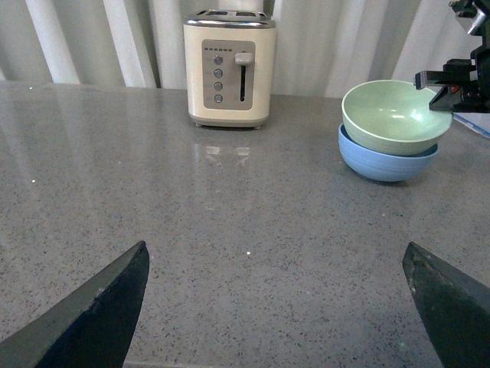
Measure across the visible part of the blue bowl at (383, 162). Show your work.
True size ≈ 11.1 cm
Edge pixels: (339, 148), (427, 167)
Apparent size = √((427 − 339)² + (167 − 148)²) = 90 px
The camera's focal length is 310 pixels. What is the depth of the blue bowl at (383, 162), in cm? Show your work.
Depth = focal length × true size / apparent size = 310 × 11.1 / 90 = 38.2 cm
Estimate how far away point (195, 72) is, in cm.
49.8
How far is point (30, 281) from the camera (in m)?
0.263
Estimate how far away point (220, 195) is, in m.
0.389
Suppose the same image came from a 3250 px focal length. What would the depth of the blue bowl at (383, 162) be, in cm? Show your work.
Depth = focal length × true size / apparent size = 3250 × 11.1 / 90 = 400.8 cm
